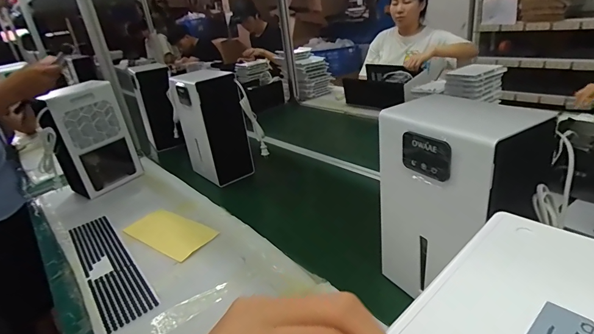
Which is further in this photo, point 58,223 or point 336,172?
point 336,172

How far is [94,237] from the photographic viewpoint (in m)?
1.030

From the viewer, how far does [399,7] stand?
72.62 inches

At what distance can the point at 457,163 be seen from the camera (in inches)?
18.95

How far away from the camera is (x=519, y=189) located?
485 mm

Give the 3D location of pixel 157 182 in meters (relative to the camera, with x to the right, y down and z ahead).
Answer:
(-0.492, 0.055, 1.260)

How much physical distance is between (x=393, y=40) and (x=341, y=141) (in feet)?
2.758

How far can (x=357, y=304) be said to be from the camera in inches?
5.80

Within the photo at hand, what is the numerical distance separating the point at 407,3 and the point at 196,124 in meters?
1.288

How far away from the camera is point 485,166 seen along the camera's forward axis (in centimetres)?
44.5

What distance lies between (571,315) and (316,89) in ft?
6.341

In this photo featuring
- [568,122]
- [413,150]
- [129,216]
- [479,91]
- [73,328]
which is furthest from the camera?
[479,91]

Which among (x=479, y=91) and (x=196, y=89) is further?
(x=479, y=91)

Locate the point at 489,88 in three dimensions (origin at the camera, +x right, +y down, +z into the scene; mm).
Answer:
(736, -300, 1365)

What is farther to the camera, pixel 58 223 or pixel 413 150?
pixel 58 223

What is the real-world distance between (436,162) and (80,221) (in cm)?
104.0

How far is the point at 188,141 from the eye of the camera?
127.7cm

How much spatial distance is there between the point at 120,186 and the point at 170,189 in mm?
236

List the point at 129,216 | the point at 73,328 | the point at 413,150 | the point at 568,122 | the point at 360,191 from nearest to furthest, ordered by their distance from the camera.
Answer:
the point at 413,150 < the point at 73,328 < the point at 568,122 < the point at 129,216 < the point at 360,191

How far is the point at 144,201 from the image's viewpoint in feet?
3.732

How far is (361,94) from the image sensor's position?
181.6cm

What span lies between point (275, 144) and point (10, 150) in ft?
5.459

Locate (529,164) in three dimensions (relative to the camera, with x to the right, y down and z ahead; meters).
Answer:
(0.310, -0.003, 0.476)
